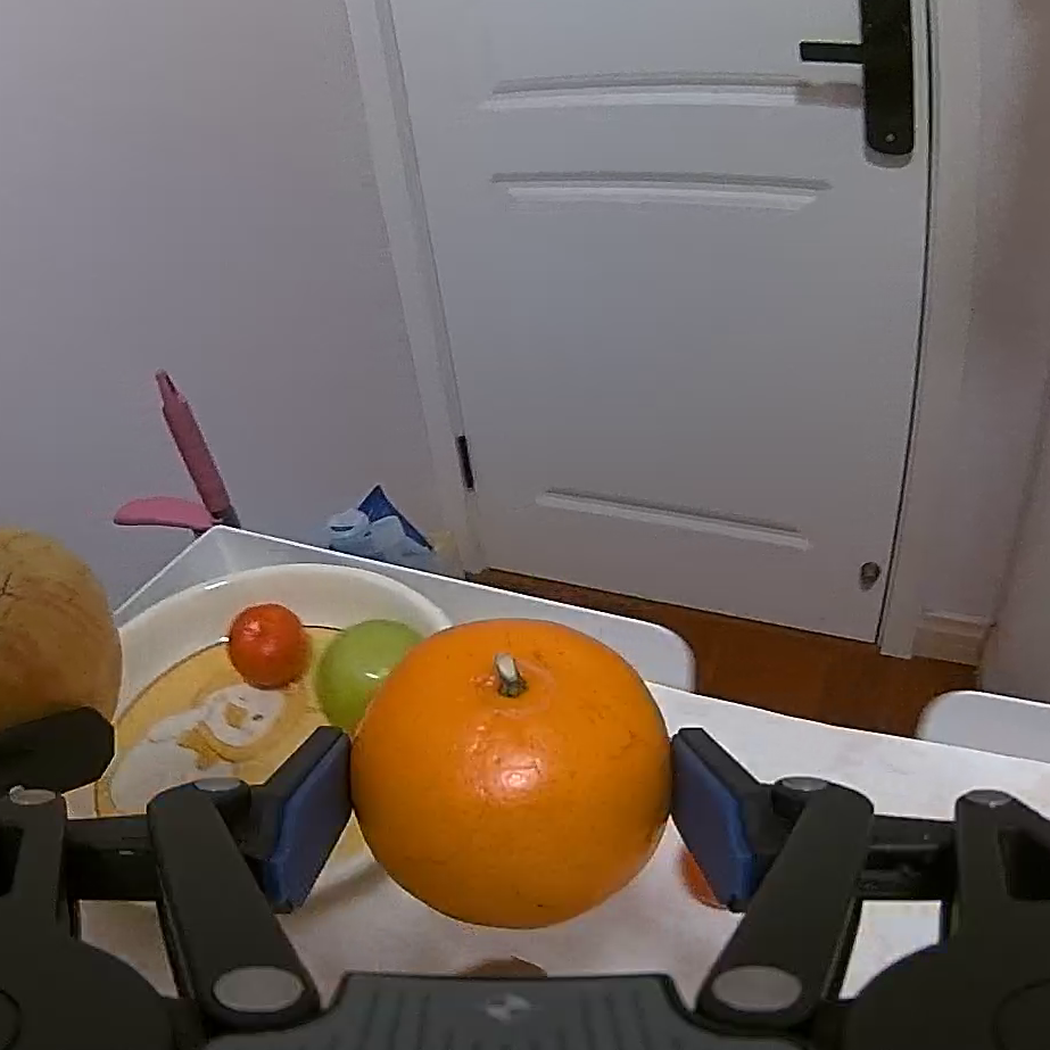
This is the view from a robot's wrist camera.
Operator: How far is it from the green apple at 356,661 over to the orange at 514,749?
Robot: 22.8 centimeters
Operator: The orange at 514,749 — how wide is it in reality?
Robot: 4.9 centimeters
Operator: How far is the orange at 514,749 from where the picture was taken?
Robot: 11.8 centimeters
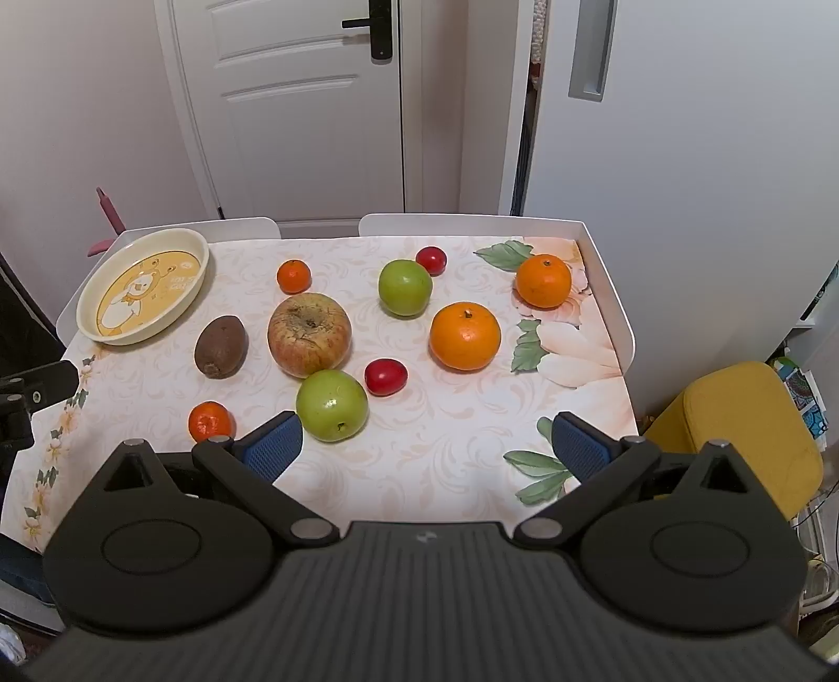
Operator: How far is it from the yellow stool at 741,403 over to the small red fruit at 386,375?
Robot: 81.5 centimeters
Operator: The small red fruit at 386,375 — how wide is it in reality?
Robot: 3.5 centimeters
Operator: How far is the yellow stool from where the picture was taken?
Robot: 64.3 centimeters
